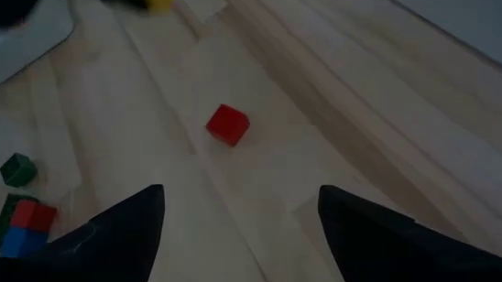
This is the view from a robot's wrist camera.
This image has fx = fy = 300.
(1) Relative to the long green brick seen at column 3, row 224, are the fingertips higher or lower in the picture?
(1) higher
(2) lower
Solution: 1
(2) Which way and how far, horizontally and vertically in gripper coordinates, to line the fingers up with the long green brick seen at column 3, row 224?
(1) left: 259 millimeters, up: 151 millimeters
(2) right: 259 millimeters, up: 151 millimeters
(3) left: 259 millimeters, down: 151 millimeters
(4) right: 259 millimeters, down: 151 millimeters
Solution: 3
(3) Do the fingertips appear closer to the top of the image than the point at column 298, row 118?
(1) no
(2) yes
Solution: 1
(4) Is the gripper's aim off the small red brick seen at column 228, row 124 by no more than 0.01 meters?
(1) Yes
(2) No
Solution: 2
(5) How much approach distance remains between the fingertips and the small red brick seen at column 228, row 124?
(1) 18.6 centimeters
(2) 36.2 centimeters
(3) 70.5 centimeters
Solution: 1
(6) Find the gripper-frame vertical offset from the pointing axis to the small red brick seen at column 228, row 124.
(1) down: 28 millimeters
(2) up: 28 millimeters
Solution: 1
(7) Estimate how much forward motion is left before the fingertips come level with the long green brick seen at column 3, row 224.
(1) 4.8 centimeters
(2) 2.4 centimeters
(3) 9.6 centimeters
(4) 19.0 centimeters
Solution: 4
